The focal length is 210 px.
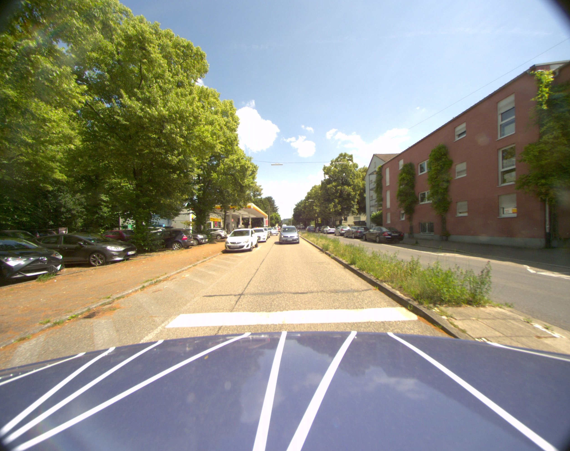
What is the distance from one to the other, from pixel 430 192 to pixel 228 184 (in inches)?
685

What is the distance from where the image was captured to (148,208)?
1193cm

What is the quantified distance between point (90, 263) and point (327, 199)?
3992 cm

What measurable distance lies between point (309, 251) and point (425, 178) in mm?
13701

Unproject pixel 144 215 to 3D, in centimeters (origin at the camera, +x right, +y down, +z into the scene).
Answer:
(-809, -58, 1184)

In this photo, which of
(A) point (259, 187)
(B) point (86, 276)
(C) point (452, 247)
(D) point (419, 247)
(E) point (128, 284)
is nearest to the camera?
(E) point (128, 284)

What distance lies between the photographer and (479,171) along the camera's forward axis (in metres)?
13.5

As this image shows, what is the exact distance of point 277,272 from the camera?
291 inches

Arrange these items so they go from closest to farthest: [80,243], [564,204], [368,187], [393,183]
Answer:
[80,243] → [564,204] → [393,183] → [368,187]

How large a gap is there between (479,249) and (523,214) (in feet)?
8.51

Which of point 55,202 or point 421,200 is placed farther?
point 55,202

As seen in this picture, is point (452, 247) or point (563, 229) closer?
point (563, 229)

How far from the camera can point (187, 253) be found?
43.1ft

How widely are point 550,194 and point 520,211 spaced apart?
1485 millimetres

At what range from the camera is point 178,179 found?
11.2 m

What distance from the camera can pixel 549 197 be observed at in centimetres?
989

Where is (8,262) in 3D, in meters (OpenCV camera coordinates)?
(-7.85, 1.04, 5.82)

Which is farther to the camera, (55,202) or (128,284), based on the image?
(55,202)

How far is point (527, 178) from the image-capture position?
415 inches

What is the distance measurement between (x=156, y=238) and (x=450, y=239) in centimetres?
2082

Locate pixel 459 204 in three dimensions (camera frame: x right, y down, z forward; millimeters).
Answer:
(12816, -1514, 15225)

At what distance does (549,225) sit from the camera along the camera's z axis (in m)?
10.3

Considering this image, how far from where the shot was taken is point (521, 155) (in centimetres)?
1055
